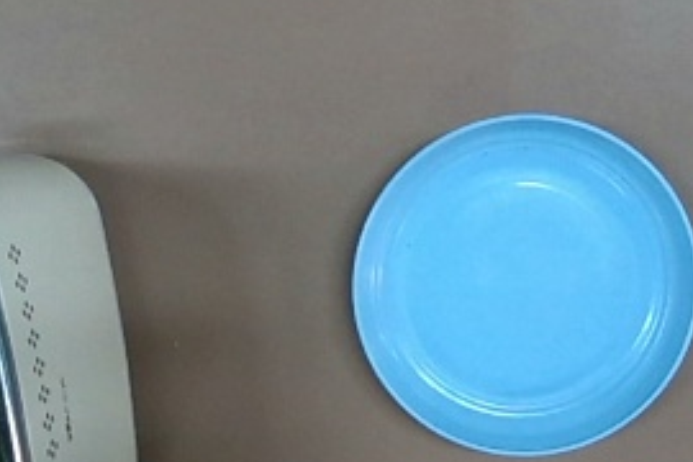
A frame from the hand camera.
Operator: Is the blue plate's width bigger than 100 millimetres? Answer yes or no.
Robot: yes
